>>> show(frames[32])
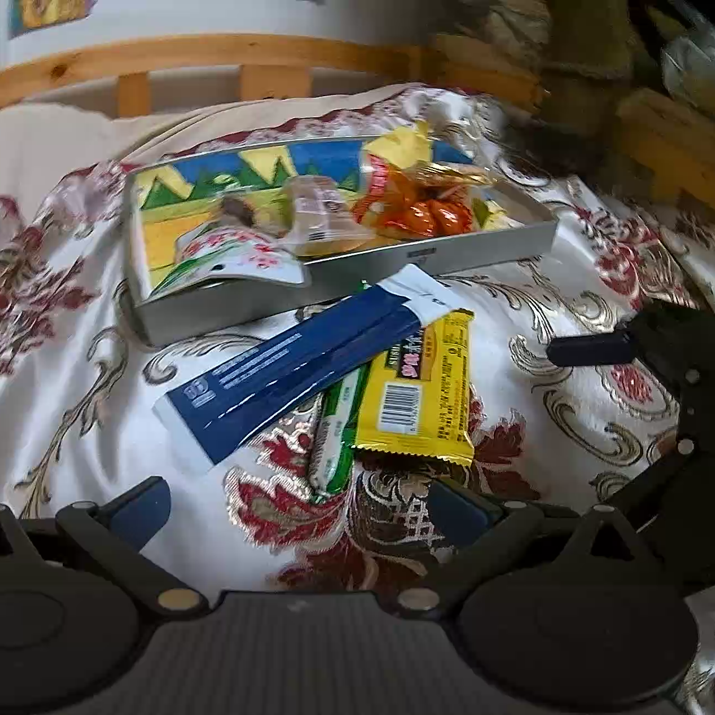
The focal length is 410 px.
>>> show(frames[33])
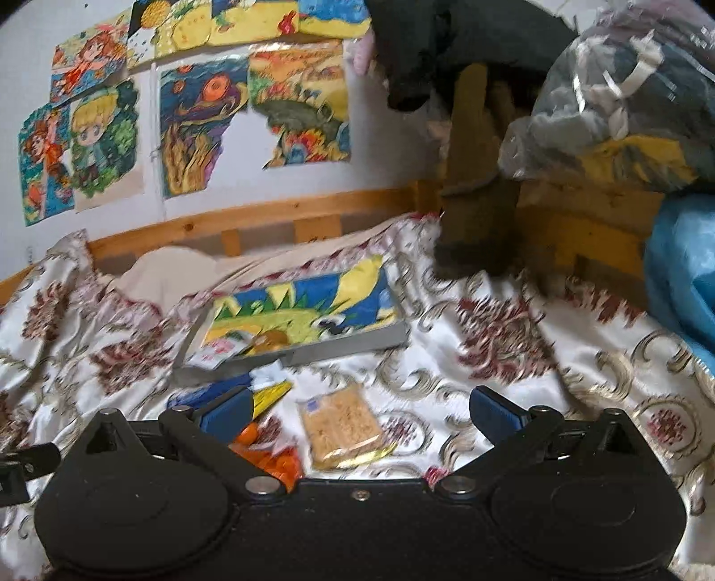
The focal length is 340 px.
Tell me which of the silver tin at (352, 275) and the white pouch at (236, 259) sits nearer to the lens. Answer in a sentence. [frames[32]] Comparing the silver tin at (352, 275) and the white pouch at (236, 259), the smaller distance from the camera belongs to the white pouch.
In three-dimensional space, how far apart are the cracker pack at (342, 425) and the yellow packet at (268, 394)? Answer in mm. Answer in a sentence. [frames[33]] As the crow flies, the cracker pack at (342, 425) to the yellow packet at (268, 394) is 97 mm.
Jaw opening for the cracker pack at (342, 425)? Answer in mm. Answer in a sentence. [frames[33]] Side to side, the width of the cracker pack at (342, 425) is about 73 mm.
